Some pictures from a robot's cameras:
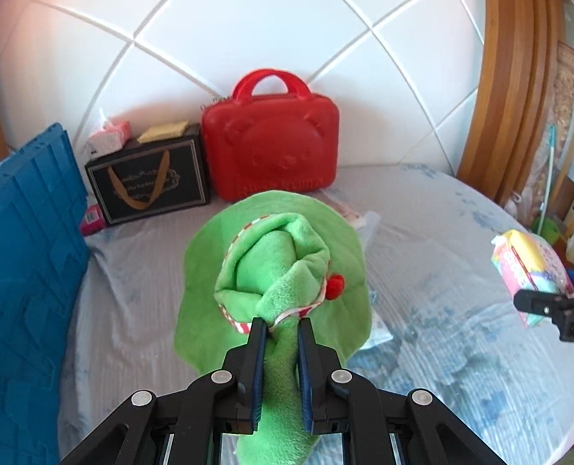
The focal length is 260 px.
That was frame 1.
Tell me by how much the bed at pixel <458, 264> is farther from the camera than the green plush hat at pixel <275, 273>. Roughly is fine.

329 mm.

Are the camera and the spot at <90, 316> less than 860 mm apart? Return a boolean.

True

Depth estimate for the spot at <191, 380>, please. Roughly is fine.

295 mm.

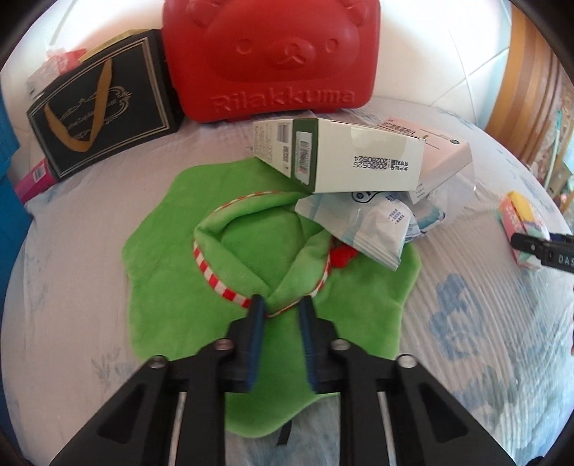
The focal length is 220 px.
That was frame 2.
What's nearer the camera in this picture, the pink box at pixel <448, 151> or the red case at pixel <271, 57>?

The pink box.

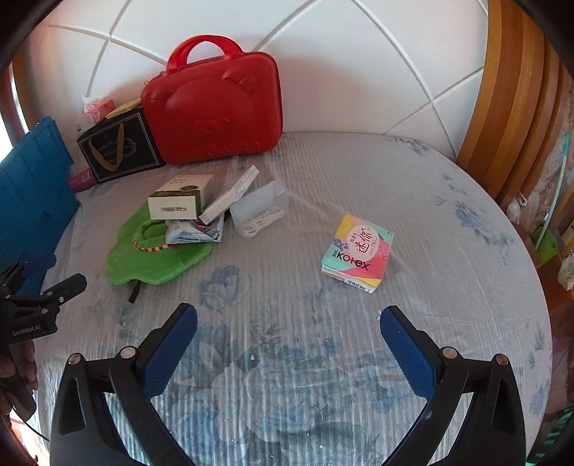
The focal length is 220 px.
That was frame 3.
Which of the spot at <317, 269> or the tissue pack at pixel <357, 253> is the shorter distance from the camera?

The tissue pack at pixel <357, 253>.

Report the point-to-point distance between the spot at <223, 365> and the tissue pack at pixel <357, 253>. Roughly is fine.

206 mm.

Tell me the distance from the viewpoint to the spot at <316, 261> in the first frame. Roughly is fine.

141 mm.

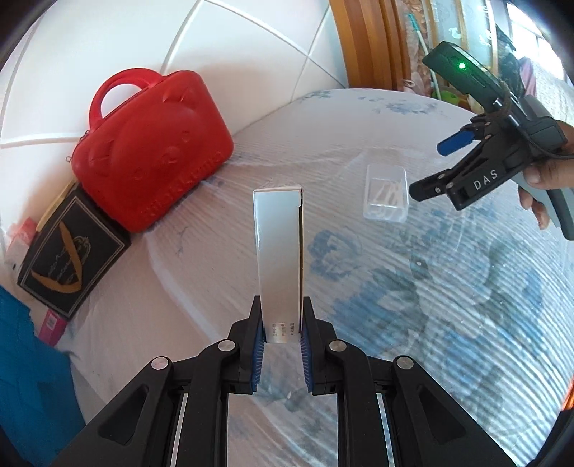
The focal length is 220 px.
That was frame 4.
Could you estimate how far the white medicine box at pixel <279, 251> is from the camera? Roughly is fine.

82 mm.

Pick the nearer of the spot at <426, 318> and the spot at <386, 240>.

The spot at <426, 318>.

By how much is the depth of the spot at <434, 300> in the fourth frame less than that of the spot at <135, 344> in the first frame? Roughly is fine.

138 mm.

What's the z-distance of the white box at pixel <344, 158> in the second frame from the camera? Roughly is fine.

92 mm.

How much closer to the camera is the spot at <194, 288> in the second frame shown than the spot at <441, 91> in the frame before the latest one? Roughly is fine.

283 mm.

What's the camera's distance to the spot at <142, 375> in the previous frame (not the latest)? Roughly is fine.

59 mm.

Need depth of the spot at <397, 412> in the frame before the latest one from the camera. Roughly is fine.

170 mm.

